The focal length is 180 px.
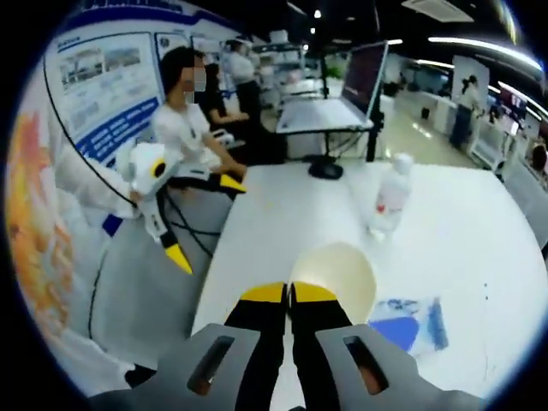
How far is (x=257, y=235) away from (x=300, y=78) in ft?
13.665

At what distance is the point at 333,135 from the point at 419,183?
207.2cm

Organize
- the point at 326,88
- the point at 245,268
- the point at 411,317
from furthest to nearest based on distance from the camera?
the point at 326,88
the point at 245,268
the point at 411,317

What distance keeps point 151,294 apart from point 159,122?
0.719 meters

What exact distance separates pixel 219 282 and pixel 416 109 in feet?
16.908

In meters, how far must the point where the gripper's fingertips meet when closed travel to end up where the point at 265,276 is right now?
0.198

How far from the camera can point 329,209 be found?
16.14 inches

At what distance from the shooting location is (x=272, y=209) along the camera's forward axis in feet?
1.413

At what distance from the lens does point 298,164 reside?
1.864 ft

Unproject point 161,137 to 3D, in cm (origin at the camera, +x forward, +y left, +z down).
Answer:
(64.8, 55.8, -28.5)

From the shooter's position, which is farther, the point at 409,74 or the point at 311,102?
the point at 409,74

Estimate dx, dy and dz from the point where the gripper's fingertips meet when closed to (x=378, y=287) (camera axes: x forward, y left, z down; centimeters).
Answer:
(12.9, -15.2, 9.5)

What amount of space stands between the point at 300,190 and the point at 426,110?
4.785 meters

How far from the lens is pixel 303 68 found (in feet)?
12.182

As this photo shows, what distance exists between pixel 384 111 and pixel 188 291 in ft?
6.705

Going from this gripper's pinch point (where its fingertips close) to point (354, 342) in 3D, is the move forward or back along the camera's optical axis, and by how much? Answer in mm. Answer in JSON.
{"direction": "back", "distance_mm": 80}

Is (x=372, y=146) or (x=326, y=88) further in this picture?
(x=326, y=88)

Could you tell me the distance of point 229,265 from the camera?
326 millimetres

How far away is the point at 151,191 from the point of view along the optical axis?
205 millimetres

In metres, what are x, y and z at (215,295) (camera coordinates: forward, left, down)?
(0.276, 0.124, 0.172)

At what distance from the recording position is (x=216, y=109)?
1.548 metres

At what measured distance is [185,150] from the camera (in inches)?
31.03

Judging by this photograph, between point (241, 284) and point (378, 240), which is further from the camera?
point (378, 240)

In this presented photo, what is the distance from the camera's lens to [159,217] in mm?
214

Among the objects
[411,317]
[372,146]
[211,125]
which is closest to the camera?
[411,317]

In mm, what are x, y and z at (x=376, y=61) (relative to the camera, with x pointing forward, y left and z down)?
(315, -235, -355)

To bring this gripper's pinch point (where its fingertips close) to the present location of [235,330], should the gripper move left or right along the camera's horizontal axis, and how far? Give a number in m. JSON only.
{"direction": "left", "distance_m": 0.029}
